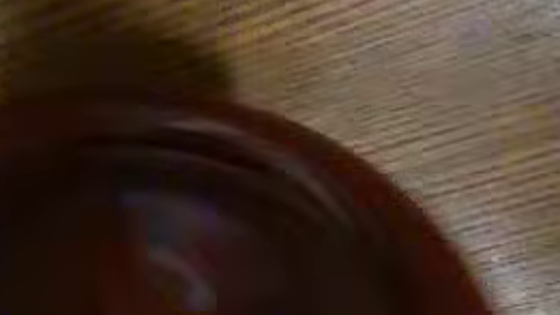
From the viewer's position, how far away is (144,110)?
8.7cm

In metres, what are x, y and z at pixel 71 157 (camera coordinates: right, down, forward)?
(-0.026, 0.000, 0.085)

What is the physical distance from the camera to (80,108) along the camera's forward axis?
86 millimetres

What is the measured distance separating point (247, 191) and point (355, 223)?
0.046 ft

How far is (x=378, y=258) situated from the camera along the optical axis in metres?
0.091

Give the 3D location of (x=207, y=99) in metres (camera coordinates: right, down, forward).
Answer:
(-0.010, -0.007, 0.090)

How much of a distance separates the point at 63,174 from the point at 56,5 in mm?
22

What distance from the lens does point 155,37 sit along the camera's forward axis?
0.091m

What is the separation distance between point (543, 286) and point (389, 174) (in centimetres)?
4.3

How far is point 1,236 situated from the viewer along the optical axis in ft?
0.267

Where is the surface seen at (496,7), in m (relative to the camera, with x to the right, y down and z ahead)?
(0.028, -0.020, 0.097)

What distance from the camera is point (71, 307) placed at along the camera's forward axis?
0.274ft

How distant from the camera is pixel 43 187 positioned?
8.4 cm

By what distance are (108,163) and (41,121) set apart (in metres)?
0.010

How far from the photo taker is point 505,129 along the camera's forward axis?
0.363 ft

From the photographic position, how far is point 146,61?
0.094 metres

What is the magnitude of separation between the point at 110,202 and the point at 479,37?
0.177 ft
